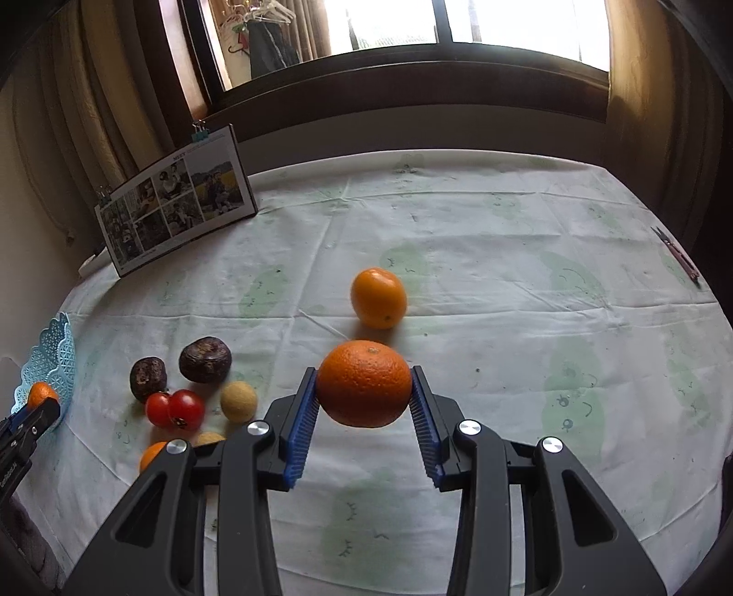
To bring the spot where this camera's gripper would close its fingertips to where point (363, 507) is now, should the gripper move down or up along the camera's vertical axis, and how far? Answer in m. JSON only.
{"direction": "down", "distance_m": 0.068}

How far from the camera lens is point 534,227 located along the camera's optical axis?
0.789 ft

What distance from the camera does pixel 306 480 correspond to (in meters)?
0.131

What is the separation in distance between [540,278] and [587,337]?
0.064 m

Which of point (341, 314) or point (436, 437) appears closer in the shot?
point (436, 437)

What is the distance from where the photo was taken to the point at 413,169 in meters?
0.365

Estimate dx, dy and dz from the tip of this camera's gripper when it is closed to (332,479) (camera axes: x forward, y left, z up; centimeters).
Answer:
(0.0, 1.8, -5.9)

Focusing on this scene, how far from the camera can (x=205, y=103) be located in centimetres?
60.9

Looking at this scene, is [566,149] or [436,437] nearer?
[436,437]

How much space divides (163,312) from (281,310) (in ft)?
0.529

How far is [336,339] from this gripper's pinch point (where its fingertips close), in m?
0.069

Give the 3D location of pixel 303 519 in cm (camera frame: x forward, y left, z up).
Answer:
(11.5, 3.3, -11.6)

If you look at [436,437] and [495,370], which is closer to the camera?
[436,437]

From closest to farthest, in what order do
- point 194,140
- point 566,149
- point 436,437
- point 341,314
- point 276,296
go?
point 436,437
point 341,314
point 276,296
point 194,140
point 566,149

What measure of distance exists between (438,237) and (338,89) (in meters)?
0.549

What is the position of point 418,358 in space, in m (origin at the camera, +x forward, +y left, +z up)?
(0.172, -0.034, -0.035)

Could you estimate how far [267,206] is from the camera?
37.4 centimetres

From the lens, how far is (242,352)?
202 mm

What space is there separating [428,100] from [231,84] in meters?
0.663

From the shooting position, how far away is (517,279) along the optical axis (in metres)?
0.200

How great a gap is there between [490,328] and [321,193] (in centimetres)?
28.6

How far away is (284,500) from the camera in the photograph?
12.4 centimetres

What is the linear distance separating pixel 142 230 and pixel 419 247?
1.380 feet

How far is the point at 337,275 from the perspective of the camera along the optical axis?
24.1 centimetres

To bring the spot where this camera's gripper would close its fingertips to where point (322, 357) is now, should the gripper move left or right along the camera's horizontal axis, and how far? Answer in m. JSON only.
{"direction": "left", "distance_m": 0.029}

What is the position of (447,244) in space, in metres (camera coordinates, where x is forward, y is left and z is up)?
(0.243, -0.076, 0.053)

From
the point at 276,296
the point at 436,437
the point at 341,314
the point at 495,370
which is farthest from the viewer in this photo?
the point at 276,296
